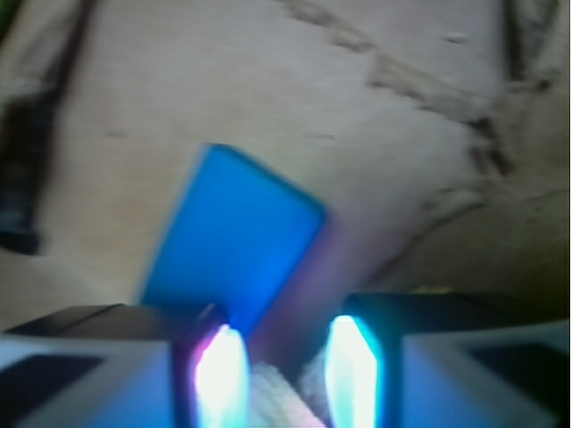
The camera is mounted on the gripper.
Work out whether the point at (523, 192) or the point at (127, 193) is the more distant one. It would be the point at (127, 193).
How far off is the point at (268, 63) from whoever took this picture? Approximately 7.0 centimeters.
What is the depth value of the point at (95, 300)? The depth is 9.6 centimeters.
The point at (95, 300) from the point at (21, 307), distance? Approximately 2.8 centimeters.
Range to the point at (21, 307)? About 9.5 centimeters from the camera.
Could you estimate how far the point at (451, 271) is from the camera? The point at (451, 271) sits about 6.7 centimeters away.
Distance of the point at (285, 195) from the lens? I'd say 6.2 centimeters.
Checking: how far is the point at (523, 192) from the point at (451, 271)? My estimate is 2.3 centimeters.
